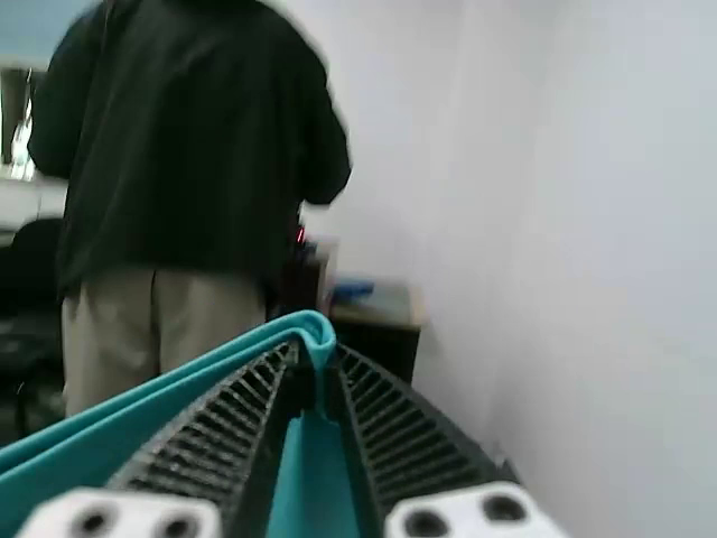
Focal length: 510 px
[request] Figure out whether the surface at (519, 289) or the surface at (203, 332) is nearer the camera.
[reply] surface at (203, 332)
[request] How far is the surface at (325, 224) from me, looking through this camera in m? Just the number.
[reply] 1.58
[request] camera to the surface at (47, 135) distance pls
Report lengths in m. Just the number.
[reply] 0.77
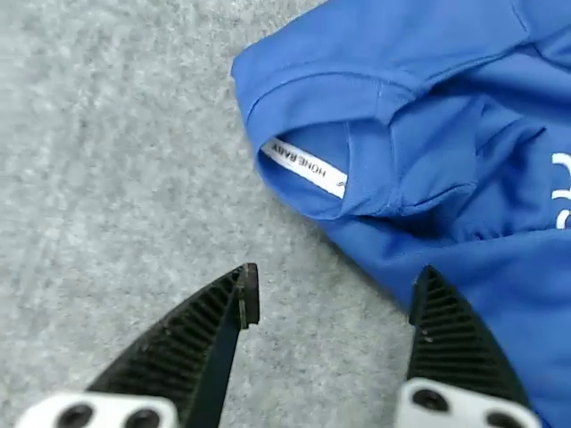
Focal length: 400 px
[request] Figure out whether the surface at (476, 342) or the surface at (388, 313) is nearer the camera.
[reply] surface at (476, 342)
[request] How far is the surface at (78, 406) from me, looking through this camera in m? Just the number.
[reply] 0.07
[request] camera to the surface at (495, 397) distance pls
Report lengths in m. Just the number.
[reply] 0.08
